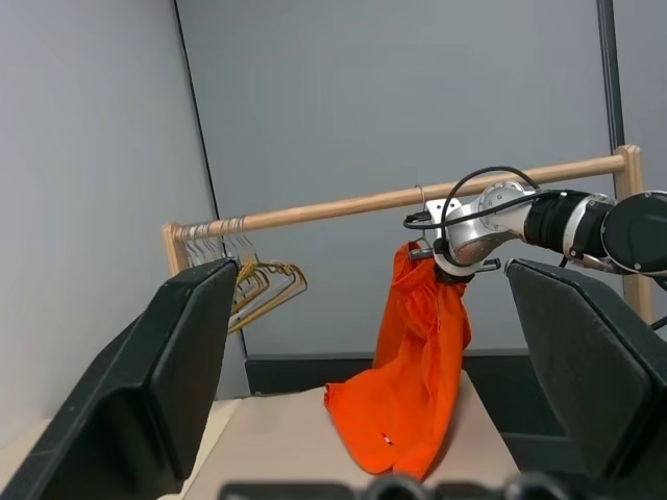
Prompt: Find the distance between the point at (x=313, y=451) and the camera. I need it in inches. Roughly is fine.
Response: 21 inches

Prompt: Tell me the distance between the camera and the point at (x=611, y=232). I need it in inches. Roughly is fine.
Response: 13 inches

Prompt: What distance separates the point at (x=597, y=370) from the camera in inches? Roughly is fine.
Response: 3 inches

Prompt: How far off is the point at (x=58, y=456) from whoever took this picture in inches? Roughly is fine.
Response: 2 inches

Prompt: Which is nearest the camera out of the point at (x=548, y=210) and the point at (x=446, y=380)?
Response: The point at (x=548, y=210)

